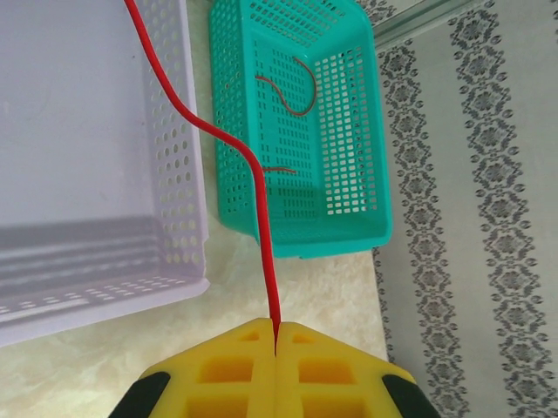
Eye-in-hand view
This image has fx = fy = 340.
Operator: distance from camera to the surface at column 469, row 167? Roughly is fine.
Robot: about 59 centimetres
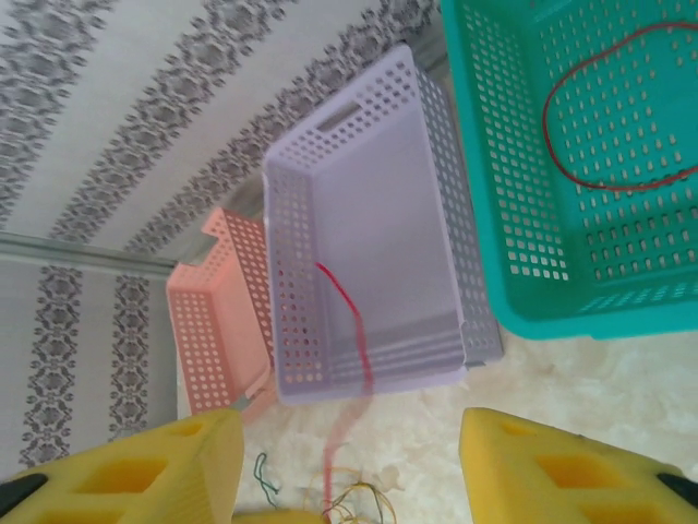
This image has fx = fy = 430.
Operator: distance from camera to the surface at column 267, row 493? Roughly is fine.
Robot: about 61 centimetres
